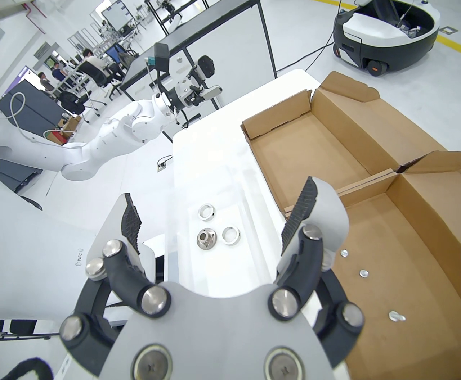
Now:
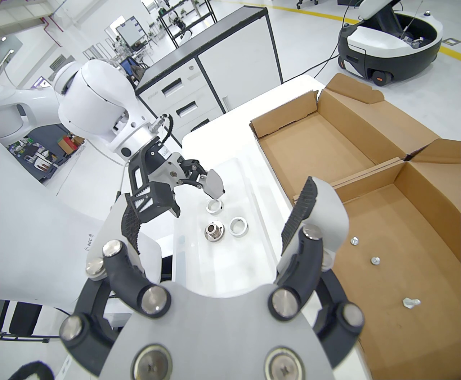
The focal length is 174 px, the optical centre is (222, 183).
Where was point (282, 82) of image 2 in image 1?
[275, 73]
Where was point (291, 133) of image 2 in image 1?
[284, 135]
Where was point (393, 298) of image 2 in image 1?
[380, 310]
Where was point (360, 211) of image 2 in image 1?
[351, 221]
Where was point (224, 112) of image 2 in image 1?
[216, 108]
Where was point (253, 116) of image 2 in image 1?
[245, 117]
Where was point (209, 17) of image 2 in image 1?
[200, 0]
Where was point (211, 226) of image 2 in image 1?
[204, 234]
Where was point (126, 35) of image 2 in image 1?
[112, 19]
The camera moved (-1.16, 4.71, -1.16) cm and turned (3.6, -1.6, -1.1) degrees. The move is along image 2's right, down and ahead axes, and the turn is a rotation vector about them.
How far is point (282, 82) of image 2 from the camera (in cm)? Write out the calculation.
In image 1: (275, 73)
Lens distortion: small
With the camera's turn undone = (275, 73) rotated by (-3.6, 1.6, 1.1) degrees = (280, 88)
Parallax in y = 88 - 82 = 6 px, too small to triangulate
Depth by eye: about 97.7 cm
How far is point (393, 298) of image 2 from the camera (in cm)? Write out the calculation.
In image 1: (380, 310)
Lens distortion: too large to triangulate
Depth by eye: about 24.0 cm
